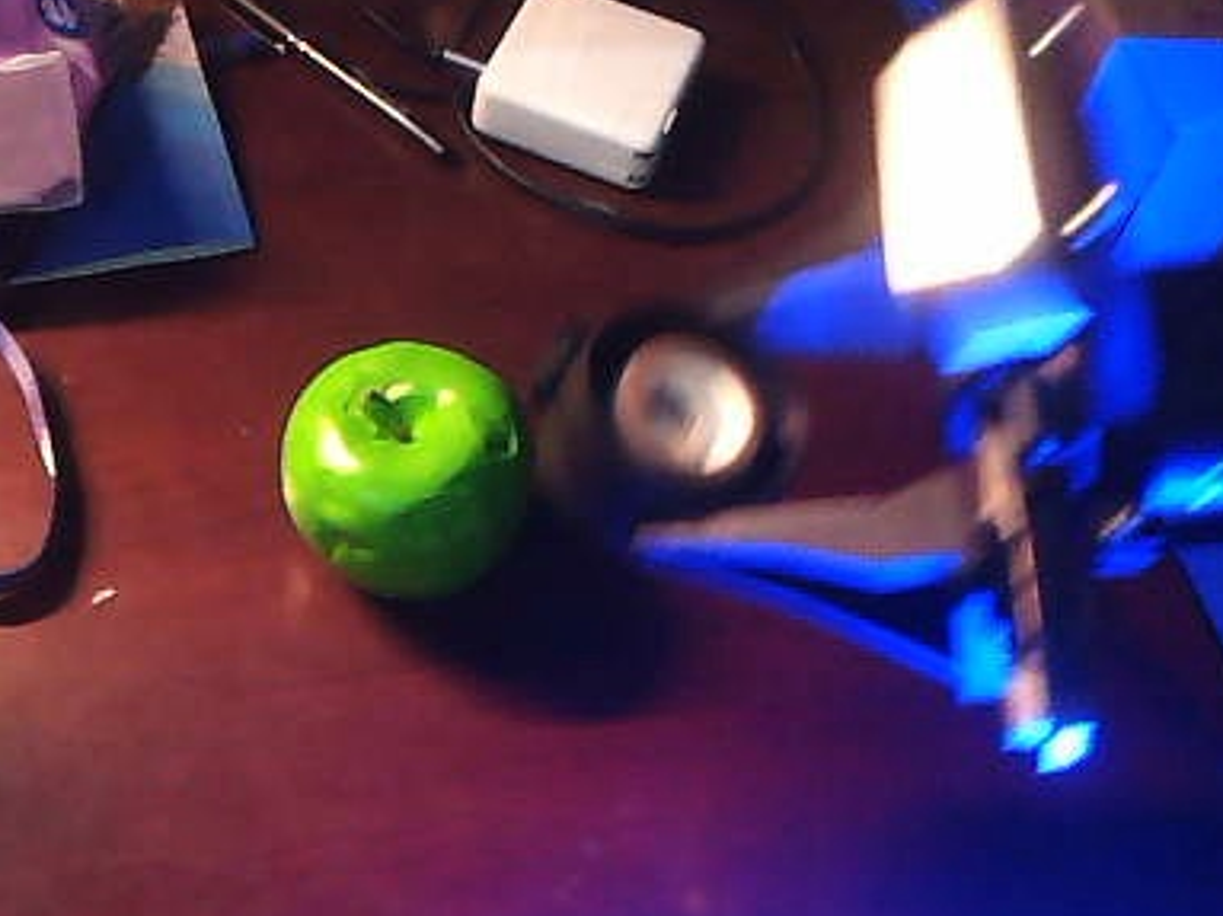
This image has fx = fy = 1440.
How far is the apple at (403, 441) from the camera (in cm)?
46.3
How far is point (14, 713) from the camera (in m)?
0.46
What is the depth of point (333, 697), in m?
0.47
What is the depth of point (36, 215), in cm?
55.7
